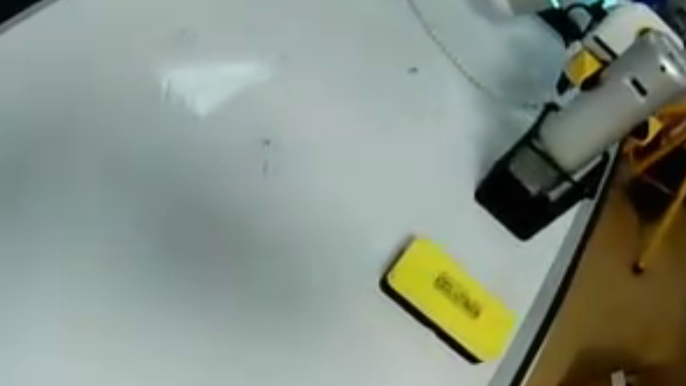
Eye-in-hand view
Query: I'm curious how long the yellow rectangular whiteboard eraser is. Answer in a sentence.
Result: I'd put the yellow rectangular whiteboard eraser at 116 mm.
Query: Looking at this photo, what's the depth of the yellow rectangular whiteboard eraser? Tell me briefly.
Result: Around 377 mm.
